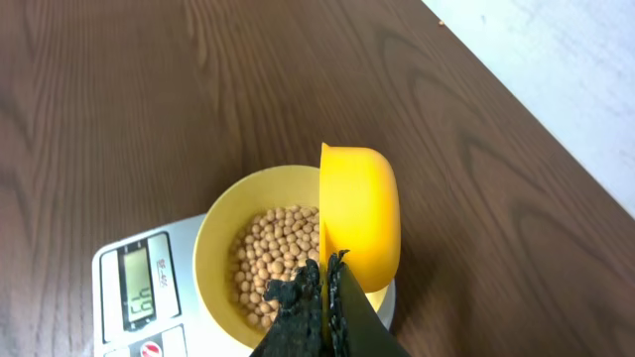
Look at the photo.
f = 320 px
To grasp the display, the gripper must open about 18 millimeters.
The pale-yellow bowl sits 235 millimeters from the camera.
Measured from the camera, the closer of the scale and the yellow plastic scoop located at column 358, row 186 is the yellow plastic scoop.
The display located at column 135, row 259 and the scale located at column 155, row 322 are 52 millimeters apart.
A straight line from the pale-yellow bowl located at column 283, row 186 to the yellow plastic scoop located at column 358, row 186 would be 122 millimeters long.
